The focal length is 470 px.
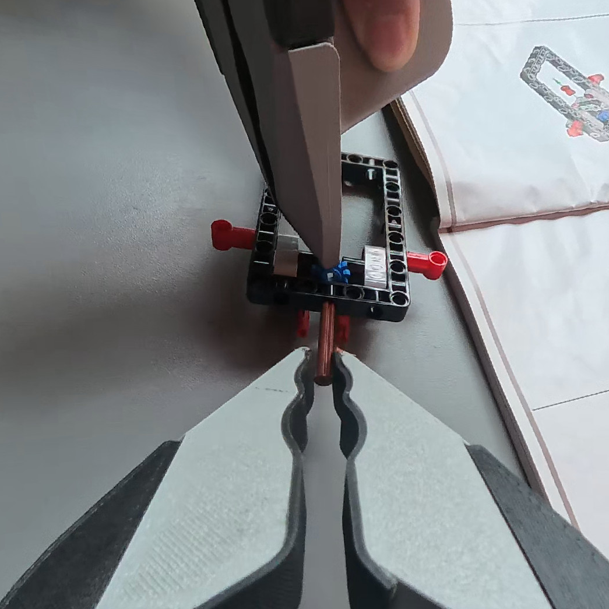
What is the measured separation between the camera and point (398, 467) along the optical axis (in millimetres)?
85

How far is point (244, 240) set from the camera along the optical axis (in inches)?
7.06

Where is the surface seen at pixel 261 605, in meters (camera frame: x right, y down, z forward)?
(-0.006, 0.044, 0.061)

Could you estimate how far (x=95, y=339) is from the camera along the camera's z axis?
175 millimetres

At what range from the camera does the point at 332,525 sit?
146mm

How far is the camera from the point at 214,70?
0.249 metres

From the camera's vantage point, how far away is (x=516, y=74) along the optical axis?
263 mm

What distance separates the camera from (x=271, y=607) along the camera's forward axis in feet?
0.206

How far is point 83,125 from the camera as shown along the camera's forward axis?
225 mm

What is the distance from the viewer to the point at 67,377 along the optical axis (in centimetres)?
16.6

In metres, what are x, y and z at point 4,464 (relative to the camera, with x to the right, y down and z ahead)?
(-0.097, 0.053, 0.149)

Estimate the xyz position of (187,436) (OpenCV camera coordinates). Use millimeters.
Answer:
(-24, 28, 95)
